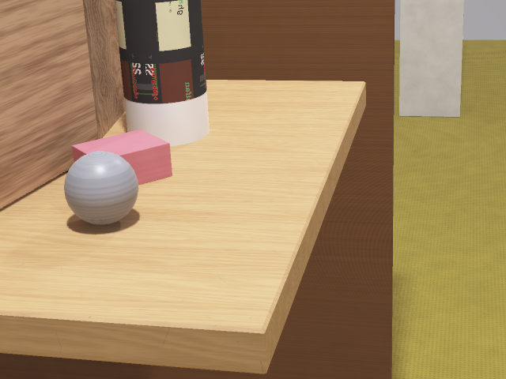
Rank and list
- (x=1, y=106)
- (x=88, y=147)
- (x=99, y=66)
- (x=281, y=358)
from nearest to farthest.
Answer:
1. (x=1, y=106)
2. (x=88, y=147)
3. (x=99, y=66)
4. (x=281, y=358)

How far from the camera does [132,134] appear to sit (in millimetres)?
782

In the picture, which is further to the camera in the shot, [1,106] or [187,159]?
[187,159]

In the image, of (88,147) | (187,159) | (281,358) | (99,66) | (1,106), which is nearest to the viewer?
(1,106)

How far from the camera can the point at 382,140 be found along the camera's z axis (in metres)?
1.301

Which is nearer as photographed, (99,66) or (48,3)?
(48,3)

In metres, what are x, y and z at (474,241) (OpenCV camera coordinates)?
(0.649, 0.151, 2.738)

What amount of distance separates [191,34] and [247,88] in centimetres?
20.3

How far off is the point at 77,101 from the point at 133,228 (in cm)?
16.7

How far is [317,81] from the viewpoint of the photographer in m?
1.023

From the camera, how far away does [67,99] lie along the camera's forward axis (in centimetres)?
77.5

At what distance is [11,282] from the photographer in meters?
0.600

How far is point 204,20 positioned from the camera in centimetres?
129.3

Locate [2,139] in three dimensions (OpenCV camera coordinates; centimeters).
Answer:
(-18.8, -3.8, 70.5)

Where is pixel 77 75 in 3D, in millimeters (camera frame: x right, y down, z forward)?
(-147, -96, 783)

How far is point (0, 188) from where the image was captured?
709 mm

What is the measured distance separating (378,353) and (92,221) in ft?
2.795

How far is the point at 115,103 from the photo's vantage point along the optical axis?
2.999 ft

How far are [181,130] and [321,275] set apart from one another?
613 millimetres

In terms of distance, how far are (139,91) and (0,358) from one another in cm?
91.0

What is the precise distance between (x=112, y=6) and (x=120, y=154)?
0.749ft

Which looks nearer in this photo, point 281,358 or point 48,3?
point 48,3

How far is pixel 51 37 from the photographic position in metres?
0.746
